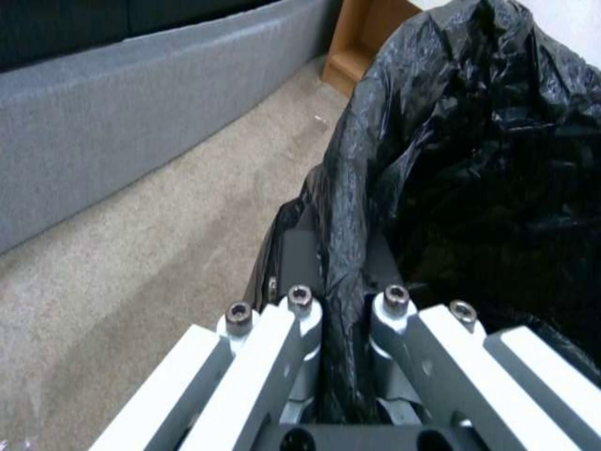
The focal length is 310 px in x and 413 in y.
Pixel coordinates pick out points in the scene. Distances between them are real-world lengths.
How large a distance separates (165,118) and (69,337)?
30.0 centimetres

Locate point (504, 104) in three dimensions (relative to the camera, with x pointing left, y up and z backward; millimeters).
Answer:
(-109, 48, -164)

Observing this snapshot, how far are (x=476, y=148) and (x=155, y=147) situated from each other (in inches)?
20.79

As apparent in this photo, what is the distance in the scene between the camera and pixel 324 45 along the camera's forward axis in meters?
1.11

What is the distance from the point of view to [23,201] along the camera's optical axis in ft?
1.30

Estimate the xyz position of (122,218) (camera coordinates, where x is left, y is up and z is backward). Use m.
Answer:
(0.296, 0.007, -0.506)

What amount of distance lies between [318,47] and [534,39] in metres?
0.99

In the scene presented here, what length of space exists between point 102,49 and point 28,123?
120 millimetres

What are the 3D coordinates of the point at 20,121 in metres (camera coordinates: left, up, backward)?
(0.322, 0.089, -0.349)

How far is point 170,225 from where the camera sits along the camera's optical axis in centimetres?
53.2

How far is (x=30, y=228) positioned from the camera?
1.388 feet

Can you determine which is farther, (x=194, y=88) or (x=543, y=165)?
(x=194, y=88)

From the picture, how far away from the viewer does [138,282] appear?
1.507 ft

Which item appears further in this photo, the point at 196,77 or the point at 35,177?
the point at 196,77

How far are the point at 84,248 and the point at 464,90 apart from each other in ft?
1.69

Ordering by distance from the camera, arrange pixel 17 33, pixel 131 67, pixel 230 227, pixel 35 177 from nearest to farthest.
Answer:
1. pixel 17 33
2. pixel 35 177
3. pixel 131 67
4. pixel 230 227

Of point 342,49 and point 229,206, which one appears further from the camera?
point 342,49

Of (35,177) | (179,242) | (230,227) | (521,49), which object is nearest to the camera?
(521,49)

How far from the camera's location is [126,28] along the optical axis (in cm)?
43.6

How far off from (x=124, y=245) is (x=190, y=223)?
10.7 cm

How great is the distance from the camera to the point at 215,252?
1.746 feet

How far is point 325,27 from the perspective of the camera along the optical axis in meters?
1.05

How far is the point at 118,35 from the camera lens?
1.416 feet
